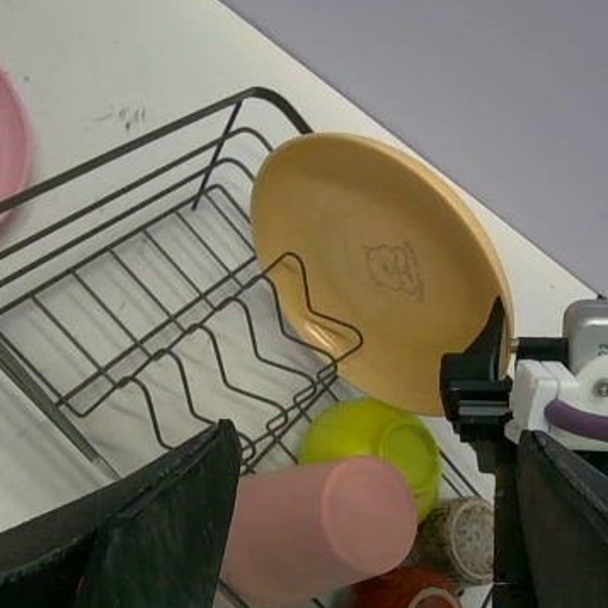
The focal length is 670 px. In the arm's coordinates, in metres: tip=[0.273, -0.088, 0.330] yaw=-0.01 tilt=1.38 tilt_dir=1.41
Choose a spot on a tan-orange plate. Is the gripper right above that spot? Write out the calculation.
Tan-orange plate: at (399, 259)
Going straight down, the gripper lands at: (42, 575)
Error right in the image: about 0.123 m
Error up in the image: about 0.181 m
Image right, in the arm's axes = (cos(yaw), sin(yaw)) = (cos(-0.01), sin(-0.01)) = (1.000, -0.010)
Image up, in the arm's axes = (-sin(yaw), cos(yaw)) = (0.010, 1.000)
Move = error right * image right + error up * image up = 0.123 * (1.000, -0.010) + 0.181 * (0.010, 1.000) = (0.125, 0.180) m
Target = tip + move = (0.273, -0.088) + (0.125, 0.180) = (0.398, 0.092) m
Distance to move = sqrt(0.125^2 + 0.180^2) = 0.219 m
Lined up (within 0.02 m)? 0.219 >= 0.02, so no
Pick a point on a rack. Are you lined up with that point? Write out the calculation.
Rack: at (123, 302)
Going straight down, the gripper lands at: (42, 575)
Error right in the image: about 0.009 m
Error up in the image: about 0.181 m
Image right, in the arm's axes = (cos(yaw), sin(yaw)) = (cos(-0.01), sin(-0.01)) = (1.000, -0.010)
Image up, in the arm's axes = (-sin(yaw), cos(yaw)) = (0.010, 1.000)
Move = error right * image right + error up * image up = 0.009 * (1.000, -0.010) + 0.181 * (0.010, 1.000) = (0.011, 0.181) m
Target = tip + move = (0.273, -0.088) + (0.011, 0.181) = (0.284, 0.093) m
Distance to move = sqrt(0.011^2 + 0.181^2) = 0.181 m
Lined up (within 0.02 m)? 0.181 >= 0.02, so no
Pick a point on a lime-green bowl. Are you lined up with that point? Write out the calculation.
Lime-green bowl: at (358, 426)
Going straight down, the gripper lands at: (42, 575)
Error right in the image: about 0.158 m
Error up in the image: about 0.107 m
Image right, in the arm's axes = (cos(yaw), sin(yaw)) = (cos(-0.01), sin(-0.01)) = (1.000, -0.010)
Image up, in the arm's axes = (-sin(yaw), cos(yaw)) = (0.010, 1.000)
Move = error right * image right + error up * image up = 0.158 * (1.000, -0.010) + 0.107 * (0.010, 1.000) = (0.159, 0.105) m
Target = tip + move = (0.273, -0.088) + (0.159, 0.105) = (0.432, 0.017) m
Distance to move = sqrt(0.159^2 + 0.105^2) = 0.191 m
Lined up (within 0.02 m)? 0.191 >= 0.02, so no
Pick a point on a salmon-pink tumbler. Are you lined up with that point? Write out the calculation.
Salmon-pink tumbler: at (315, 528)
Going straight down, the gripper lands at: (42, 575)
Error right in the image: about 0.088 m
Error up in the image: about 0.017 m
Image right, in the arm's axes = (cos(yaw), sin(yaw)) = (cos(-0.01), sin(-0.01)) = (1.000, -0.010)
Image up, in the arm's axes = (-sin(yaw), cos(yaw)) = (0.010, 1.000)
Move = error right * image right + error up * image up = 0.088 * (1.000, -0.010) + 0.017 * (0.010, 1.000) = (0.088, 0.016) m
Target = tip + move = (0.273, -0.088) + (0.088, 0.016) = (0.361, -0.072) m
Distance to move = sqrt(0.088^2 + 0.016^2) = 0.089 m
Lined up (within 0.02 m)? 0.089 >= 0.02, so no
